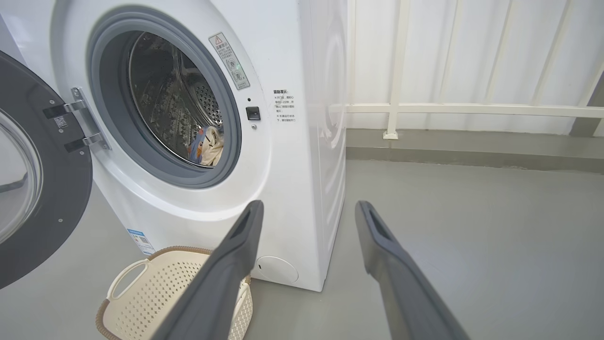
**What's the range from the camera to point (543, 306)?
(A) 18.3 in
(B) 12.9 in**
(A)

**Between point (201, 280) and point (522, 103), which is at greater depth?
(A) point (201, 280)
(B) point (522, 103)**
(B)

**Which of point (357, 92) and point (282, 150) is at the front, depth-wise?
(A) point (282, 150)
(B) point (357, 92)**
(A)

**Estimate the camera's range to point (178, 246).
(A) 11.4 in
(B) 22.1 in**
(B)

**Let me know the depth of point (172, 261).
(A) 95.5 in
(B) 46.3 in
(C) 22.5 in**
(C)

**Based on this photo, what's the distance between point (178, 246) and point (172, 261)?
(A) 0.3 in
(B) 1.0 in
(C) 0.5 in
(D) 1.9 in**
(D)

